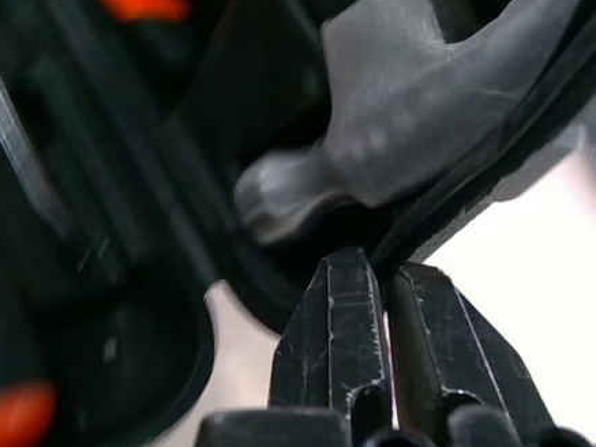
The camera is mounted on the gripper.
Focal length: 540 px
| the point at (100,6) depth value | 166 millimeters. |
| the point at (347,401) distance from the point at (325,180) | 70 millimeters. |
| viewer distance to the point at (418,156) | 102 millimeters. |
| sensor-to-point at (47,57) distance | 158 millimeters. |
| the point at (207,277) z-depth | 141 millimeters. |
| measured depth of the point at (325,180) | 125 millimeters. |
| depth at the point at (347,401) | 62 millimeters. |
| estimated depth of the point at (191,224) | 145 millimeters. |
